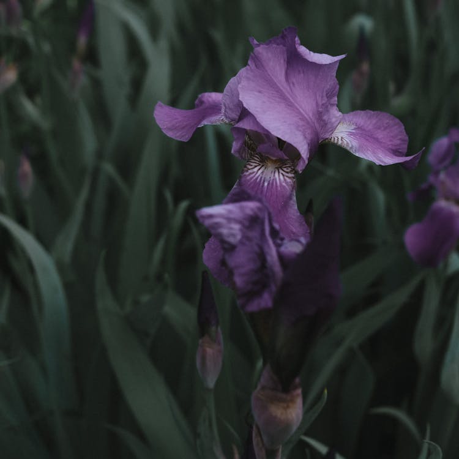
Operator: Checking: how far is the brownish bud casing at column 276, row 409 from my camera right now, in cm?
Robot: 34.1 cm
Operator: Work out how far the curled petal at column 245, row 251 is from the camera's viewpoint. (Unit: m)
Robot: 0.325 m
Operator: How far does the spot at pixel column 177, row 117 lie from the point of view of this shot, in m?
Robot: 0.415 m
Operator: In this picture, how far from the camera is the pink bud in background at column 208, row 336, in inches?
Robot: 15.9 in
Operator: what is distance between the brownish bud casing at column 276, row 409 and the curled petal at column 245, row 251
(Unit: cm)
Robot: 6.3 cm
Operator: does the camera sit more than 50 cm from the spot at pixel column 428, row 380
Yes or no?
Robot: yes
